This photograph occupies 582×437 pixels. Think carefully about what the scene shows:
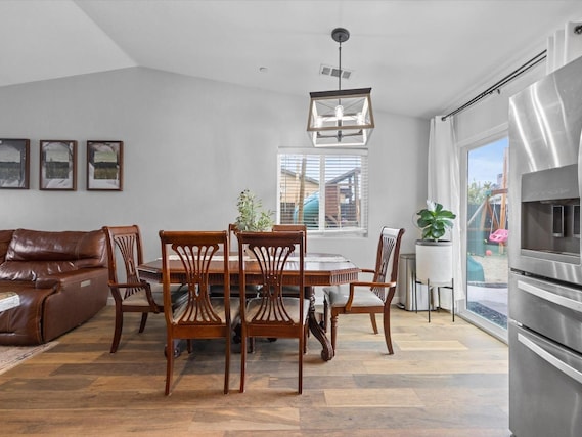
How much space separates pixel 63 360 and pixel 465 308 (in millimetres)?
4108

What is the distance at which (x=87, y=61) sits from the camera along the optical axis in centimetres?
397

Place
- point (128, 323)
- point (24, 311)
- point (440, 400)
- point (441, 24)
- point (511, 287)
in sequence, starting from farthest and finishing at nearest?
point (128, 323) → point (24, 311) → point (441, 24) → point (440, 400) → point (511, 287)

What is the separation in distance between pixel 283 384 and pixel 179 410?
2.26 feet

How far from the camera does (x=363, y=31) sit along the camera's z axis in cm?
266

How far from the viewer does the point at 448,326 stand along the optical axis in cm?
344

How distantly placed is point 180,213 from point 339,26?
2.90 metres

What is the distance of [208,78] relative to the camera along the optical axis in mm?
4267

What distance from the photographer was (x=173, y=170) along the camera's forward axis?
4284mm

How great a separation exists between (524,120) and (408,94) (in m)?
2.36

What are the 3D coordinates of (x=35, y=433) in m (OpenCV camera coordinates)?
(-1.38, 1.16, 1.75)

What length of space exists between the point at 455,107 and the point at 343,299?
278cm

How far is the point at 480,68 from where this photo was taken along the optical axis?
9.45 feet

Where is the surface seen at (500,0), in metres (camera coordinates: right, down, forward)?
(1.35, -1.41, 2.06)

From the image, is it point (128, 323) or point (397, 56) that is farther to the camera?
point (128, 323)

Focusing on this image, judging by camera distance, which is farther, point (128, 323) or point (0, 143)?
point (0, 143)

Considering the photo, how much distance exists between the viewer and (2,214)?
4.20 meters

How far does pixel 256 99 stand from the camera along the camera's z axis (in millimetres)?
4306

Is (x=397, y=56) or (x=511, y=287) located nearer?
(x=511, y=287)

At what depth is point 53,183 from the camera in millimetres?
4200

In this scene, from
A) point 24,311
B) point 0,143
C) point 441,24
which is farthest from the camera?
point 0,143

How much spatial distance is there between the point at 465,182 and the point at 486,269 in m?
1.06

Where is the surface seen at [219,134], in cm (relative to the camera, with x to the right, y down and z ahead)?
(-95, -112, 430)
